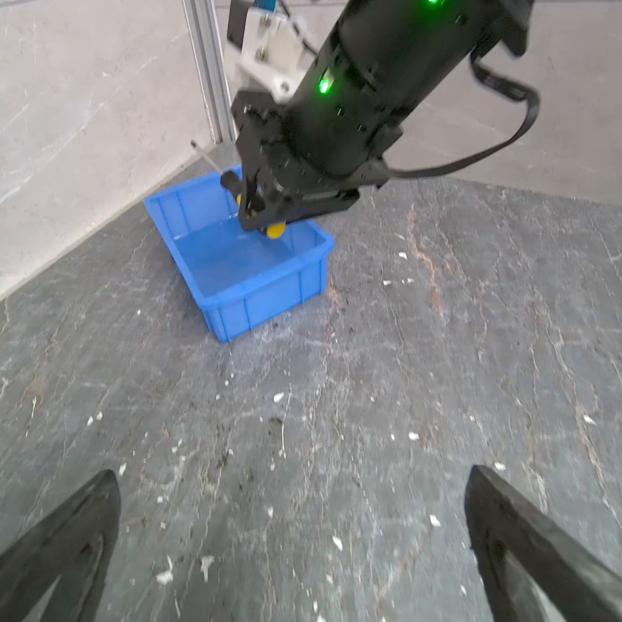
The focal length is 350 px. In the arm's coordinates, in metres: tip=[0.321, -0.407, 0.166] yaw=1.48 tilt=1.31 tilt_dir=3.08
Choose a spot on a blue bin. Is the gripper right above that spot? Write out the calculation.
Blue bin: at (247, 283)
Spot straight below the gripper: (316, 612)
Gap right in the image ≈ -0.044 m
Gap up in the image ≈ 0.195 m
Image right, in the arm's axes = (cos(yaw), sin(yaw)) = (cos(1.48), sin(1.48)) = (0.091, 0.996)
Image up, in the arm's axes = (-sin(yaw), cos(yaw)) = (-0.996, 0.091)
Move = gap right × image right + gap up × image up = -0.044 × (0.091, 0.996) + 0.195 × (-0.996, 0.091) = (-0.198, -0.026) m
New position = tip + move = (0.321, -0.407) + (-0.198, -0.026) = (0.123, -0.433) m
Length of the move = √((-0.198)² + (-0.026)²) = 0.200 m
Lined up (within 0.02 m)? 0.200 ≥ 0.02, so no
